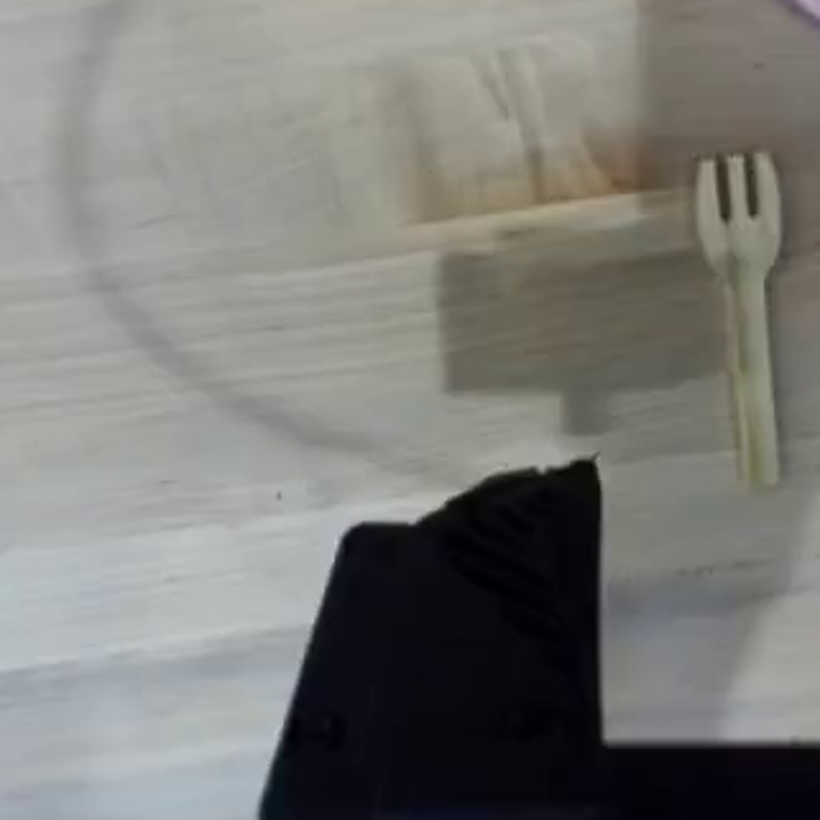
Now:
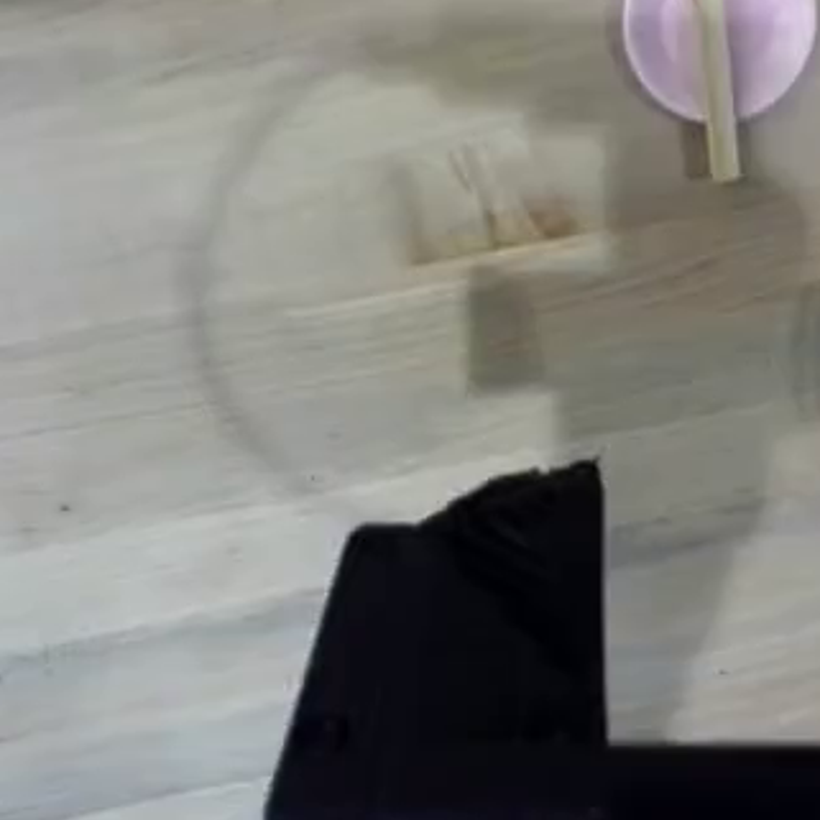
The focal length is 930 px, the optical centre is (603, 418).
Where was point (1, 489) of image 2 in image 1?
out of view
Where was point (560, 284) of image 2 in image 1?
[629, 257]
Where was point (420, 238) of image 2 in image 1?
[431, 184]
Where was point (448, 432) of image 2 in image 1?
[463, 447]
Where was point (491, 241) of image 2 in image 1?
[536, 192]
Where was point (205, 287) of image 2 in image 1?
[122, 238]
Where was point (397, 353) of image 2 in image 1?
[395, 341]
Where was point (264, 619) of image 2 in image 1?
[225, 660]
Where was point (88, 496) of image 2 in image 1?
out of view
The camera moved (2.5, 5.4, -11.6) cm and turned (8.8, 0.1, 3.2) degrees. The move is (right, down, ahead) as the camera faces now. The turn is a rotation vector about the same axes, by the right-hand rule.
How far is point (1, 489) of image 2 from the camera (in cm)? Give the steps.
In image 1: out of view, so can't triangulate
Depth ≈ 41.2 cm
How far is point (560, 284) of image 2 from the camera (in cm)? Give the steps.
In image 1: (629, 257)
Lens distortion: small
With the camera's turn undone = (629, 257) rotated by (-8.8, -0.1, -3.2) degrees = (622, 400)
Parallax in y = 400 − 284 = 116 px
Pixels from centre = 400 − 418 = -18 px
Depth = (focal length × move down − pixels from centre × move ahead) ÷ parallax = (930 × 5.4 − (-18) × (-11.6)) ÷ 116 = (5022 − 208.8) ÷ 116 = 4813.2 ÷ 116 = 41.5 cm
